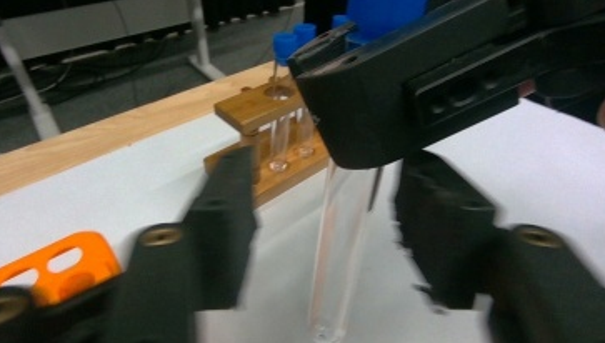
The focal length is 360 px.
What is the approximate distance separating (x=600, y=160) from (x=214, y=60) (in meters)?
1.84

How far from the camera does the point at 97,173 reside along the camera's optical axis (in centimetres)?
32.1

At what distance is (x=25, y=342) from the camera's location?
5.5 centimetres

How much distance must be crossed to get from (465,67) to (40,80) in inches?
82.17

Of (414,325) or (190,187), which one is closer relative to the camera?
(414,325)

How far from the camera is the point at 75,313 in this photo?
0.07m

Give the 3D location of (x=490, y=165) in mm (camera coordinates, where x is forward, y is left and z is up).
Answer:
(345, -178, 6)

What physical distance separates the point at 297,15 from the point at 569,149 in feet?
7.88

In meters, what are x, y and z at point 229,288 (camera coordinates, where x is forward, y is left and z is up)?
(0.087, 0.018, -0.028)

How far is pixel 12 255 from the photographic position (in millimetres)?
254

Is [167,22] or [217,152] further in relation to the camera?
[167,22]

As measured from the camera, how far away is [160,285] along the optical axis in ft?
0.20

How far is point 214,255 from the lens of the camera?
0.08 m

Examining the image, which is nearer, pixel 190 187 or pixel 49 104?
pixel 190 187

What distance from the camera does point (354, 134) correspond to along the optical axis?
0.07 m

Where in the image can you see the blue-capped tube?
(344, 247)

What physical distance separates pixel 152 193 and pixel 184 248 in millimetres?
257

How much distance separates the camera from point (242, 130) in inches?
9.44
